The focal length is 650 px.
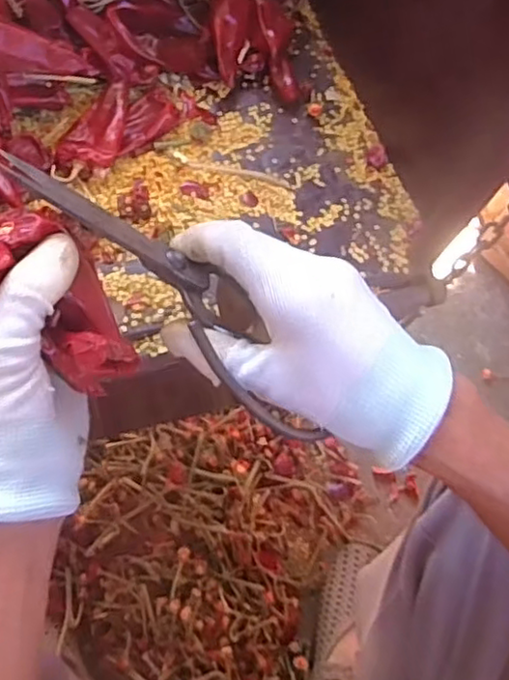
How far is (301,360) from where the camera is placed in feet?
0.992

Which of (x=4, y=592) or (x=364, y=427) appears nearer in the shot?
(x=4, y=592)

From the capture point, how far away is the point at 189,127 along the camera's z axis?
1.413 feet

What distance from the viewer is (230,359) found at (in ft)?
1.009

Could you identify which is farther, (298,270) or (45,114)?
(45,114)

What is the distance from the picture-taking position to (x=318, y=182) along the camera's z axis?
43.7 centimetres

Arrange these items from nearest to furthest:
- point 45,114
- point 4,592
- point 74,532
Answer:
1. point 4,592
2. point 45,114
3. point 74,532

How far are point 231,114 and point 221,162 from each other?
45 mm

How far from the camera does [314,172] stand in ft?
1.439

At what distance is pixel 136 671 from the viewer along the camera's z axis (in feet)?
2.267

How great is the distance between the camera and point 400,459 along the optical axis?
12.58 inches

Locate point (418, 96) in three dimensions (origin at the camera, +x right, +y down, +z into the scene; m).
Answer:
(0.109, -0.165, 0.426)

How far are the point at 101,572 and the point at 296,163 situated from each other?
1.650ft

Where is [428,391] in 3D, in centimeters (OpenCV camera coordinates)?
(7.7, 1.9, 31.6)

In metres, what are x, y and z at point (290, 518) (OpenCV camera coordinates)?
(0.035, 0.193, 0.807)

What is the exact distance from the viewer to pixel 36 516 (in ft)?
0.933

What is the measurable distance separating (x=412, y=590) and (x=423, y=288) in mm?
209

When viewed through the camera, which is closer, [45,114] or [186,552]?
[45,114]

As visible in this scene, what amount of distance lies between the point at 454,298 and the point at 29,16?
711mm

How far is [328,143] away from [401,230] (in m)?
0.081

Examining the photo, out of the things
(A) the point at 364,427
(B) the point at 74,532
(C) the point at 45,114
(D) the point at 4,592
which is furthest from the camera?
(B) the point at 74,532

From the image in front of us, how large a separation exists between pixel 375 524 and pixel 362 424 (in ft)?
1.732

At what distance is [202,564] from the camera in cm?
73.9
